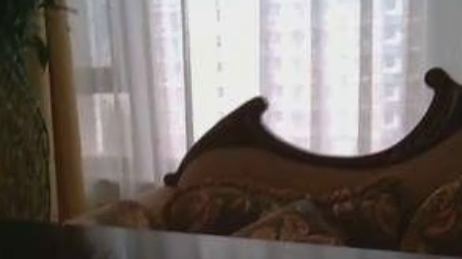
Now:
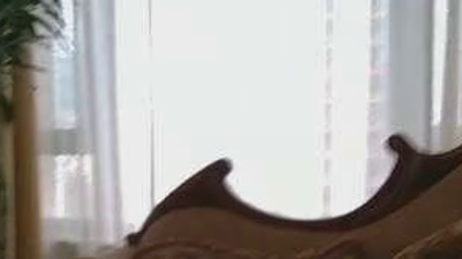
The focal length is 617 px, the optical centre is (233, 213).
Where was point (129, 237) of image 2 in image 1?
[168, 178]
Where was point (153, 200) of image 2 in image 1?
[190, 138]
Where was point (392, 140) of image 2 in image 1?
[430, 74]
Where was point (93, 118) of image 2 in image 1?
[128, 56]
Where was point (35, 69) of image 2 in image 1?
[68, 10]
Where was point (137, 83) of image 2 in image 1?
[170, 20]
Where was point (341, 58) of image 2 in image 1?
out of view
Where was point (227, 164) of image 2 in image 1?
[263, 101]
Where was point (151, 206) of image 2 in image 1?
[188, 145]
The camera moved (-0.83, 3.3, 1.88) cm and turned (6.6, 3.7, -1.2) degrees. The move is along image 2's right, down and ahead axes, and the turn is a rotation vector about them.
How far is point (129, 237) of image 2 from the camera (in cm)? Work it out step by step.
Same point in image 1: (168, 178)
Lens distortion: small
Corrected for the turn = (168, 178) rotated by (-6.6, -3.7, 1.2) degrees = (127, 247)
Shift in y = 247 - 237 = 10 px
Pixels from centre = 247 - 213 = 34 px
Depth = (focal length * move down - pixels from centre * move ahead) / shift = (617 * 3.3 - 34 * 1.88) / 10 = (2036.1 - 63.92) / 10 = 1972.18 / 10 = 197.2 cm
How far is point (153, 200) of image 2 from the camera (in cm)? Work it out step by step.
Same point in image 1: (190, 138)
Lens distortion: small
Corrected for the turn = (190, 138) rotated by (-6.6, -3.7, 1.2) degrees = (151, 208)
Shift in y = 208 - 200 = 8 px, too small to triangulate
Estimated depth ~ 266.0 cm
